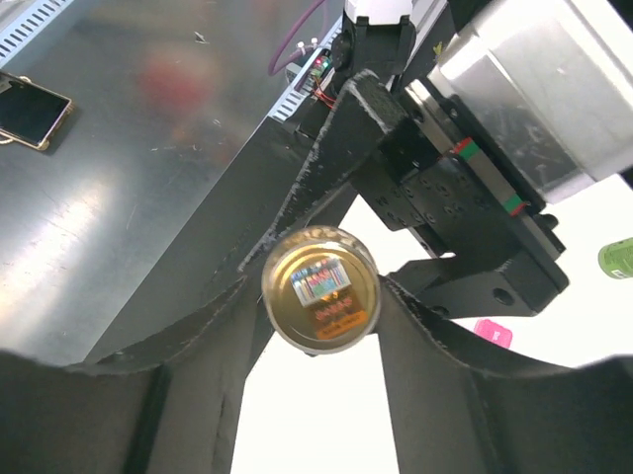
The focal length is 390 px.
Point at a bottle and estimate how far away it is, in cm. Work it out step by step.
Location: (319, 276)
Opposite edges: (305, 228), (338, 351)
Apparent span = √((338 - 305)² + (351 - 228)²) = 127 px
Actual span ≈ 4.5 cm
Depth = focal length · actual span / apparent span = 390 · 4.5 / 127 = 13.8 cm
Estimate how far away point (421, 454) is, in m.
0.087
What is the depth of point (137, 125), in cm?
50.5
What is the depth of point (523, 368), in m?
0.065
